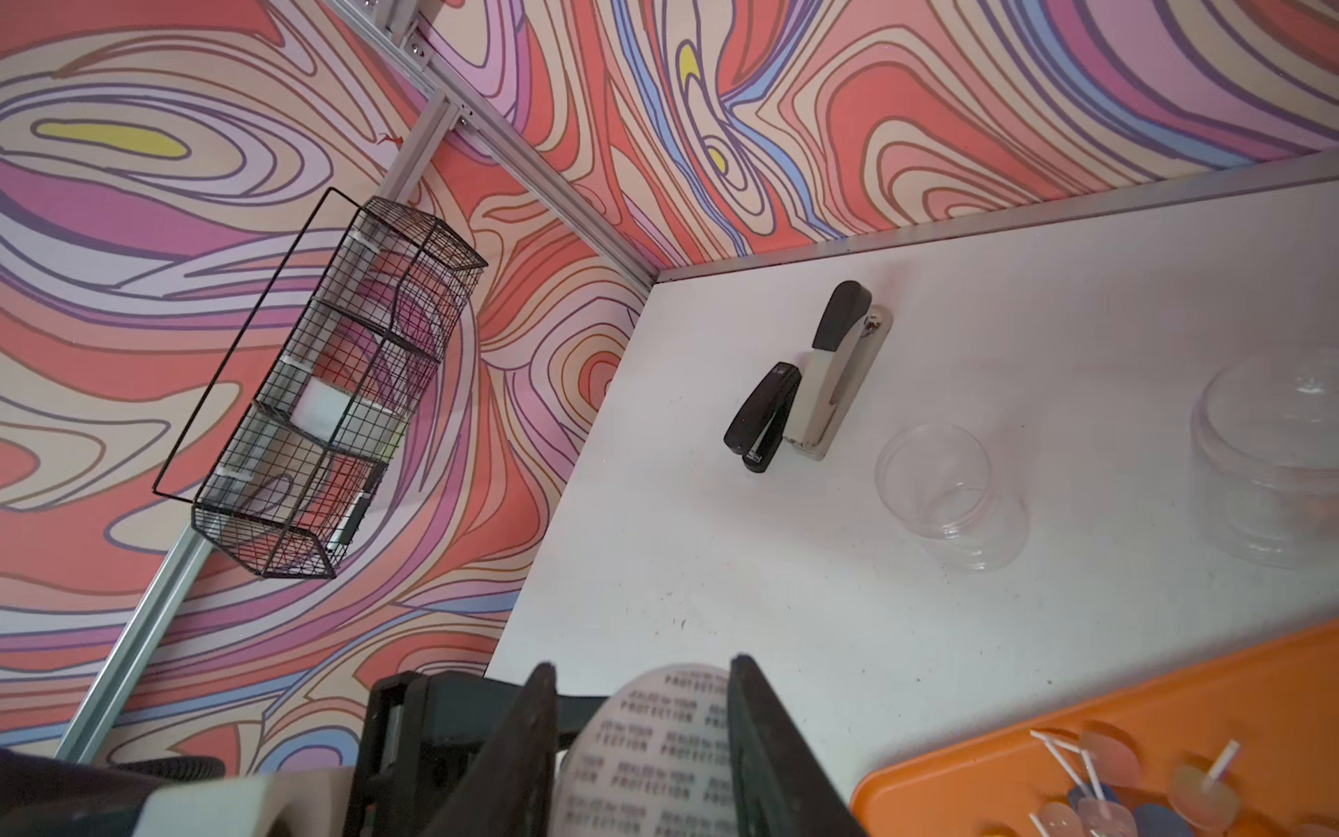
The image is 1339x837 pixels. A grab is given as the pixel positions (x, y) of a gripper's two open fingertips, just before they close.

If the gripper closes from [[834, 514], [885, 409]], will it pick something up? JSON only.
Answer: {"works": false, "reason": "misses"}

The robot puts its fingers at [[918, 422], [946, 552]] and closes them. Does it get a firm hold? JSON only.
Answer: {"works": false, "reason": "slips"}

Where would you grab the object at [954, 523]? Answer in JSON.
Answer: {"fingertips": [[873, 534], [928, 420]]}

